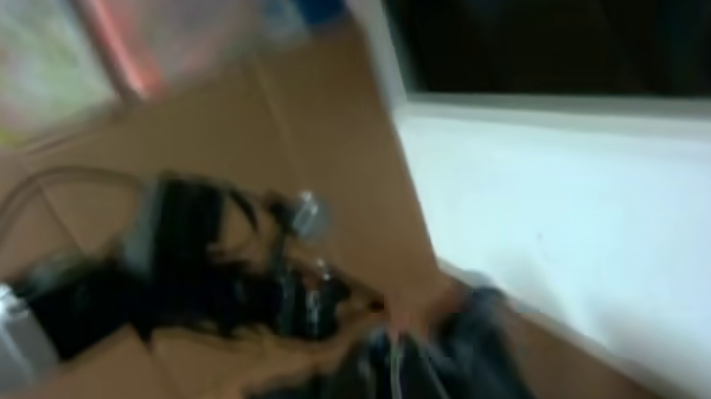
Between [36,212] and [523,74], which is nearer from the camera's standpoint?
[523,74]

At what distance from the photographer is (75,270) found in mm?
327

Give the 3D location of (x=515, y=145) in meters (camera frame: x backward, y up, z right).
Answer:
(-0.652, 0.079, 0.236)

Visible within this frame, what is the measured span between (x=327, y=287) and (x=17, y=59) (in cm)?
77.2

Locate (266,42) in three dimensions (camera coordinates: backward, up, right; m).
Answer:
(-0.926, 0.317, -0.178)

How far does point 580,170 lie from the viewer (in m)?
0.56

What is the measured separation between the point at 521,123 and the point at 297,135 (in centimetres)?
42.5

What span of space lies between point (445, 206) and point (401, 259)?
0.17 metres

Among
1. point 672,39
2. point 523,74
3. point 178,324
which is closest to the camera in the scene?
point 178,324

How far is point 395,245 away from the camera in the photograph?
992 millimetres

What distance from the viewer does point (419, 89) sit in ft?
2.86

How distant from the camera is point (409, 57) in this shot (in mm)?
857

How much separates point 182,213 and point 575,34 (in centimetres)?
48.8

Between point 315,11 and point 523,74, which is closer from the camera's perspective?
point 523,74

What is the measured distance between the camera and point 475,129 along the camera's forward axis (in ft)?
2.37

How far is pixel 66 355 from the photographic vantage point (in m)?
0.30

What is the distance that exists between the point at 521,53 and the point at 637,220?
0.27m

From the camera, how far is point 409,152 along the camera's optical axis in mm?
956

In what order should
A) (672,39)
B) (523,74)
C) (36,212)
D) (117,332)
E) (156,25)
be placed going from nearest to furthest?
(117,332)
(672,39)
(523,74)
(36,212)
(156,25)

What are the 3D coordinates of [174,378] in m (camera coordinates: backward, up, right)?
(-0.895, -0.352, -0.353)

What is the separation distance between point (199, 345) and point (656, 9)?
0.91 metres

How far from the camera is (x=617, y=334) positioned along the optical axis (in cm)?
61.5
